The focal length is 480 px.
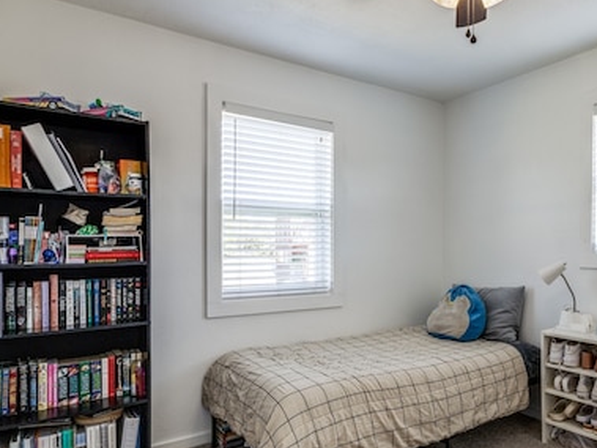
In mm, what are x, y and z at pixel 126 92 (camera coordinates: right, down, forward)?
(-946, -741, 2959)

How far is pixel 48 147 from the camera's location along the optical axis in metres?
2.51

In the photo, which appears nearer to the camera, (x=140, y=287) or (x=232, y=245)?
(x=140, y=287)

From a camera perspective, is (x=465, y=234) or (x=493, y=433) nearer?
(x=493, y=433)

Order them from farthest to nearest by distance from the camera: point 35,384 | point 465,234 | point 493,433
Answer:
point 465,234
point 493,433
point 35,384

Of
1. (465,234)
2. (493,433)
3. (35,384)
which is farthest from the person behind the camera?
(465,234)

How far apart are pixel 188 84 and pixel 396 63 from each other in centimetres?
137

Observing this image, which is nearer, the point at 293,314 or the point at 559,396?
the point at 559,396

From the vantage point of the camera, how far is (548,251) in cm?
306

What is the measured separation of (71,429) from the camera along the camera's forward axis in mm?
2454

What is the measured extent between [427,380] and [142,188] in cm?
182

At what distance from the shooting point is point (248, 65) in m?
3.28

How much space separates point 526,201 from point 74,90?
9.52 ft

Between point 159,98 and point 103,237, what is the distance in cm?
92

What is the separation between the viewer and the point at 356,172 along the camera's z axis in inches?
144

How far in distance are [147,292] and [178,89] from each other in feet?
4.11

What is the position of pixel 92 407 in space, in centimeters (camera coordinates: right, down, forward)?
(-98, 89, 247)

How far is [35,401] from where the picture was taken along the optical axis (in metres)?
2.44

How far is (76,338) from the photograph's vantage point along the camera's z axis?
8.93 ft

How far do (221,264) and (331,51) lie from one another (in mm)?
1539

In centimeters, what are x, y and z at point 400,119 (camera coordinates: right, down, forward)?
(86, -86, 388)

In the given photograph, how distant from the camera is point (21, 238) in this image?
96.0 inches

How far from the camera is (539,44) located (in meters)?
2.83
